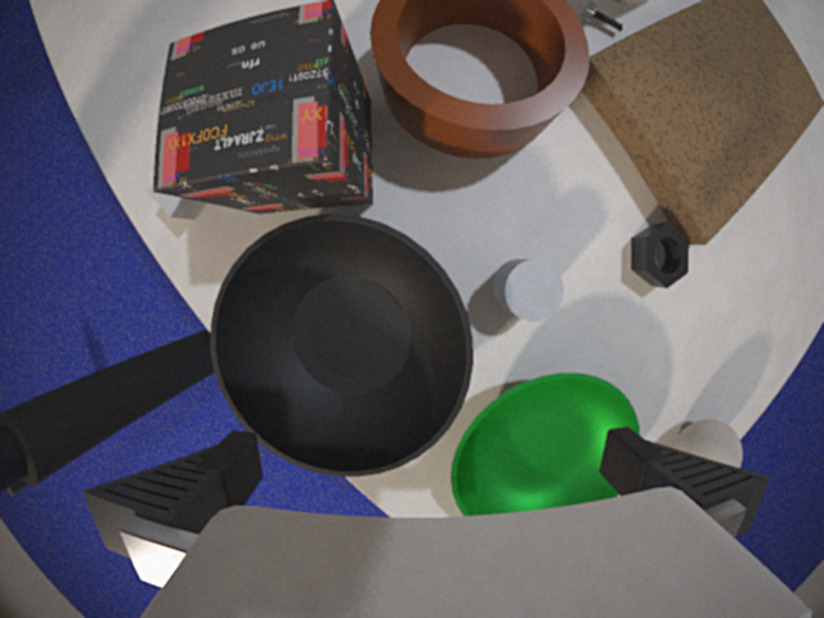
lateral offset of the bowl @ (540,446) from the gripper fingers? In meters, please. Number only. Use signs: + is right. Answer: 0.069
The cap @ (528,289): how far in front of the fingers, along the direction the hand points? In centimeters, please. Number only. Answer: 6.6
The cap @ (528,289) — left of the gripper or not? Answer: No
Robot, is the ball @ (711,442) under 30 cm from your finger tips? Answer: Yes
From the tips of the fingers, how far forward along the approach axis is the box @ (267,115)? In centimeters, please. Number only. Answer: 0.6
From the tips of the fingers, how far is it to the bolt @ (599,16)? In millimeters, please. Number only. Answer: 256
